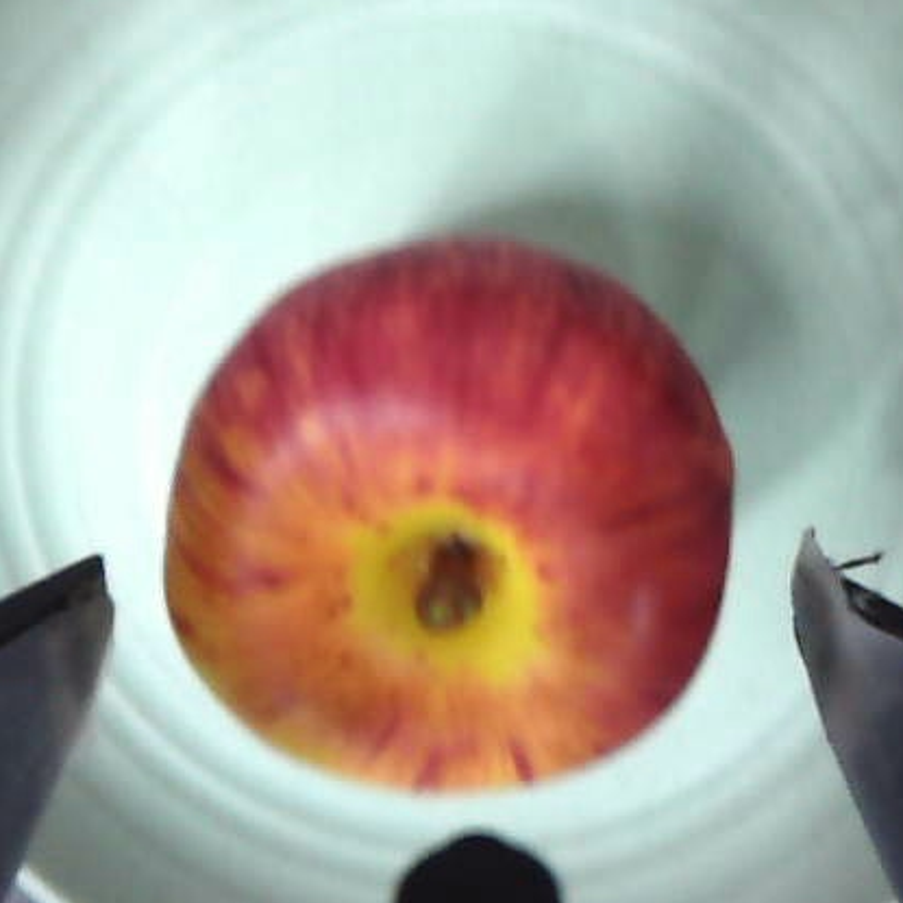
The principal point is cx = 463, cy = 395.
> how far is the apple from the camera along each axis (x right, y up, z backward)? give three numbers in mm.
(-2, -16, -108)
